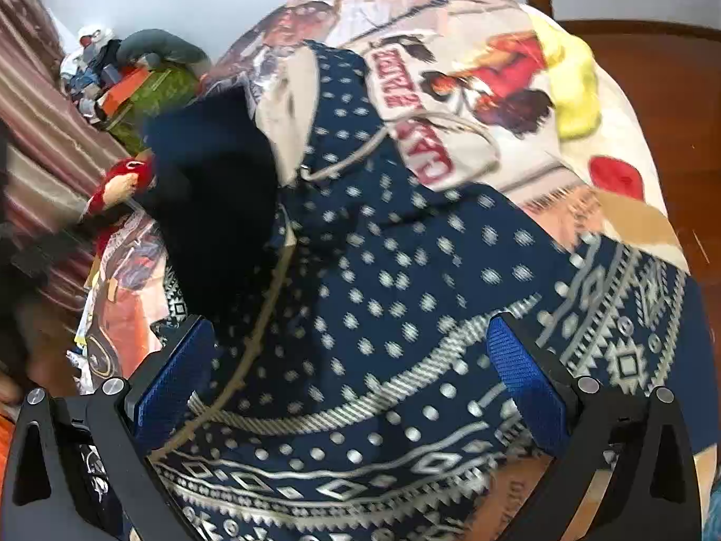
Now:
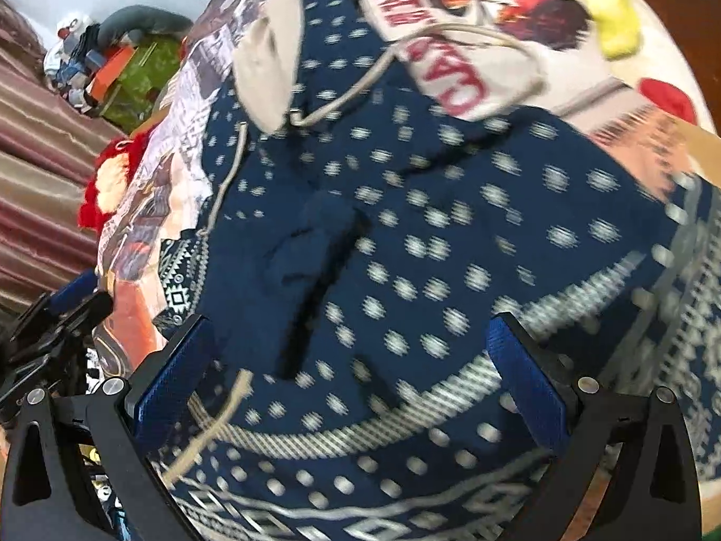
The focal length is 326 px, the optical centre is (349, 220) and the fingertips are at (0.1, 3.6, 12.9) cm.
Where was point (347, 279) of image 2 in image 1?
[332, 299]
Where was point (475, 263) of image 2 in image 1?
[427, 292]
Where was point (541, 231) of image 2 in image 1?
[476, 271]
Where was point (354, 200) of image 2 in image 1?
[344, 242]
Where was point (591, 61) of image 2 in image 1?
[539, 147]
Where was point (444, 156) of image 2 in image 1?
[413, 215]
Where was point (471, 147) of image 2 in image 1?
[434, 210]
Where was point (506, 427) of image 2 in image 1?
[444, 409]
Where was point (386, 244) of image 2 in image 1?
[364, 276]
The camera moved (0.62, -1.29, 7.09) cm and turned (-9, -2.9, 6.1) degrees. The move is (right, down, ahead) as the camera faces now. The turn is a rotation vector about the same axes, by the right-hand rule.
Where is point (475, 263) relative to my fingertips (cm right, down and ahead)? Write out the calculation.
Same point in image 1: (427, 292)
Lens distortion: small
Corrected for the turn = (427, 292) rotated by (9, 2.9, -6.1) degrees = (447, 231)
Parallax in y = 231 - 263 = -32 px
Pixels from centre = 231 - 220 = 11 px
Depth = (focal length * move down - pixels from centre * move ahead) / parallax = (326 * (-1.29) - 11 * 7.09) / (-32) = (-420.54 - 77.99) / (-32) = -498.53 / (-32) = 15.6 cm
Right of the camera ≈ 6.4 cm
Down from the camera ≈ 2.2 cm
From the fingertips = (right, down, depth) - fingertips = (6.4, 2.2, 15.6) - (0.1, 3.6, 12.9) = (6.3, -1.4, 2.7) cm
Between the fingers? no
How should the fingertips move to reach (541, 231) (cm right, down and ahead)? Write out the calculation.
Same point in image 1: (476, 271)
Lens distortion: too large to triangulate
Estimated depth ≈ 14.0 cm
Right of the camera ≈ 9.4 cm
Down from the camera ≈ 0.5 cm
From the fingertips = (right, down, depth) - fingertips = (9.4, 0.5, 14.0) - (0.1, 3.6, 12.9) = (9.3, -3.1, 1.1) cm
Between the fingers? no
